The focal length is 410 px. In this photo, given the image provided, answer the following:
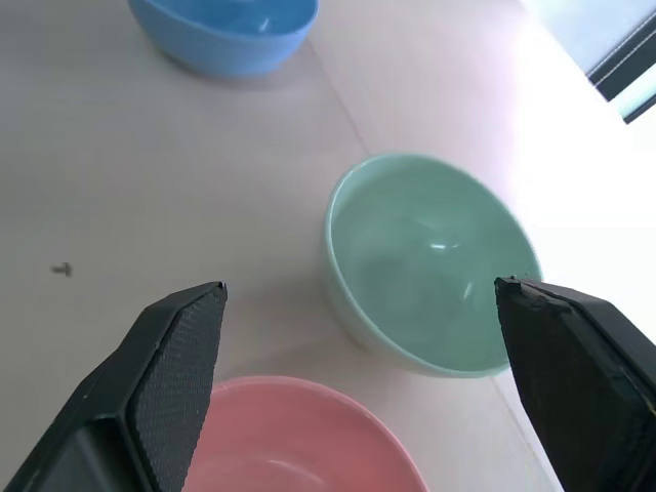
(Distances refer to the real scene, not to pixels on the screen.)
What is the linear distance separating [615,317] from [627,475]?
0.025 metres

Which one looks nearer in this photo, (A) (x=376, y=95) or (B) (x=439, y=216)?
(B) (x=439, y=216)

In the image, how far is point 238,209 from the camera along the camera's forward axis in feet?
0.806

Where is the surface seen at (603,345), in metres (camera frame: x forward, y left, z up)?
(0.066, -0.046, -0.017)

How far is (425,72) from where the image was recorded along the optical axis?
400mm

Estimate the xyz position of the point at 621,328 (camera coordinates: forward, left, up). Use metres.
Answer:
(0.068, -0.051, -0.014)

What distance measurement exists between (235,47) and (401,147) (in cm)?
15.3

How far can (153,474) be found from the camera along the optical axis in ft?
0.205

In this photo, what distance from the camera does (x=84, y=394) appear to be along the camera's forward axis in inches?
2.37

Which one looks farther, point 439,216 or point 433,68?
point 433,68

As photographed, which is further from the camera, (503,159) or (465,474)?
(503,159)

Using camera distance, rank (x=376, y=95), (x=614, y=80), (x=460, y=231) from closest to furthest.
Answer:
1. (x=460, y=231)
2. (x=376, y=95)
3. (x=614, y=80)

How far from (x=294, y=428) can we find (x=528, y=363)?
0.396ft

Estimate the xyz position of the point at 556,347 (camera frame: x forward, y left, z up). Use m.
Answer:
(0.075, -0.044, -0.019)

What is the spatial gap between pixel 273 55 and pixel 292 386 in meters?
0.210

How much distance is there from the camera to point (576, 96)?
517 mm

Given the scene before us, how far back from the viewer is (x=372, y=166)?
0.772ft

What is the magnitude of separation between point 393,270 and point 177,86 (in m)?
0.189

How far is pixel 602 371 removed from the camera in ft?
0.209

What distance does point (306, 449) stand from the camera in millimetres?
183

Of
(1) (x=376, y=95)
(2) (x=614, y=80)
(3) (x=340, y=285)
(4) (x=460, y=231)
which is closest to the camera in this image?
(3) (x=340, y=285)

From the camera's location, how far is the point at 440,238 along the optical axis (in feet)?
0.908

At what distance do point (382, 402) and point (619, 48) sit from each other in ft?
2.476
